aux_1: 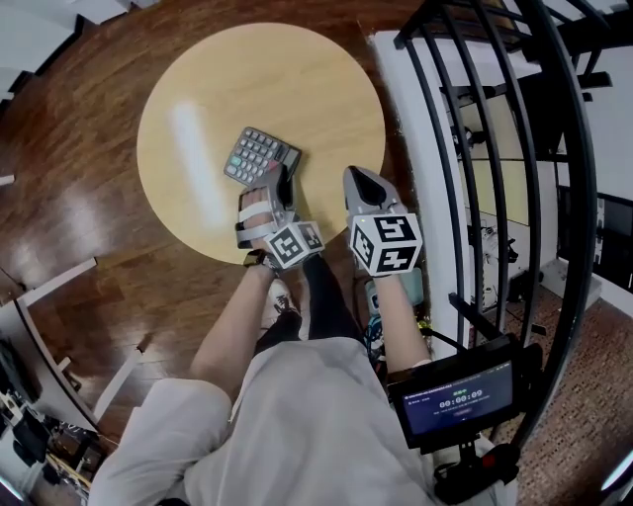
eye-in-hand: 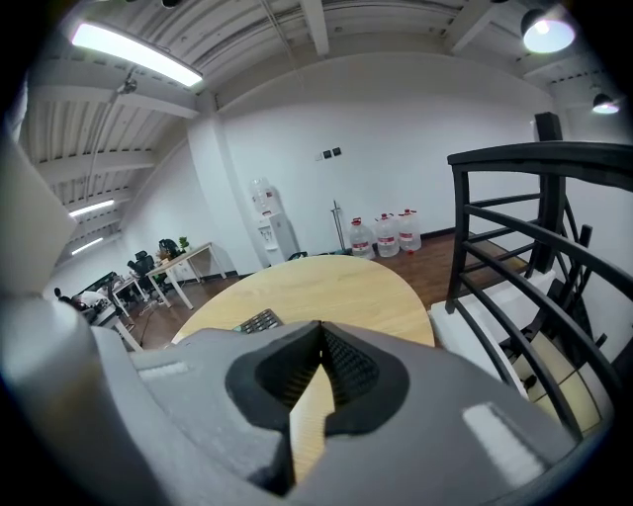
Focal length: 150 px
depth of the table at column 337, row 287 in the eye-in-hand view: 1.2 ft
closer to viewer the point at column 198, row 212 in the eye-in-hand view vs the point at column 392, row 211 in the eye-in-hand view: the point at column 392, row 211 in the eye-in-hand view
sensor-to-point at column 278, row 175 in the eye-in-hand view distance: 5.6 ft
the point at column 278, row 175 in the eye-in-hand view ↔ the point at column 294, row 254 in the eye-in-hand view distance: 3.4 ft
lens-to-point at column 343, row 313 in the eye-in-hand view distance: 0.9 ft
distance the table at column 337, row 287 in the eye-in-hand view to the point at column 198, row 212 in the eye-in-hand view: 9.0 ft
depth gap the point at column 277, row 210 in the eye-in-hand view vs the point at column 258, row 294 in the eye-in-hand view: 4.5 ft
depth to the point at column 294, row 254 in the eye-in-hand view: 6.2 ft
